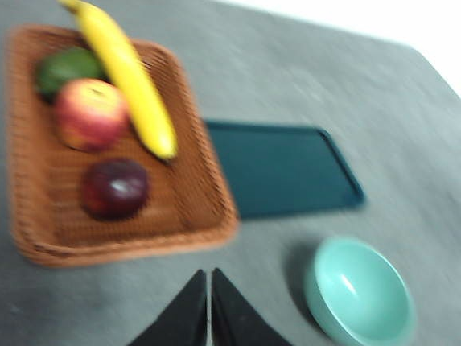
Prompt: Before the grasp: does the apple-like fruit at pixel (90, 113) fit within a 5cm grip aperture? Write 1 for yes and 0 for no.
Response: 0

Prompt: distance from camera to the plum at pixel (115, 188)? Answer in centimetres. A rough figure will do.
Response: Roughly 32cm

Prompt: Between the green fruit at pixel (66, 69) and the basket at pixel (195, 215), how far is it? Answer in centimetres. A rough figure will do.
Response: Roughly 21cm

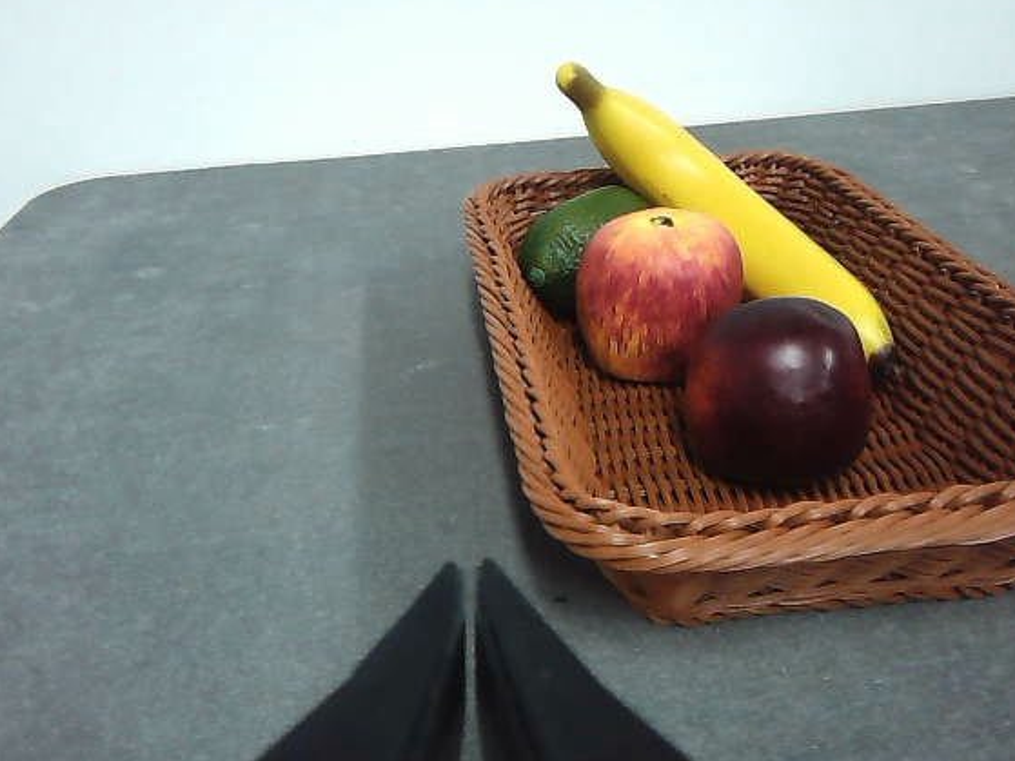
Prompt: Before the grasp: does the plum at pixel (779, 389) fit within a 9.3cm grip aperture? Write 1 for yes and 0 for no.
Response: 1

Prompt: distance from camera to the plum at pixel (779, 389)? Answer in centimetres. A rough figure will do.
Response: Roughly 26cm

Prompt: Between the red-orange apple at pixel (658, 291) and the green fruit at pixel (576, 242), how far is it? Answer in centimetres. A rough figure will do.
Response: Roughly 7cm

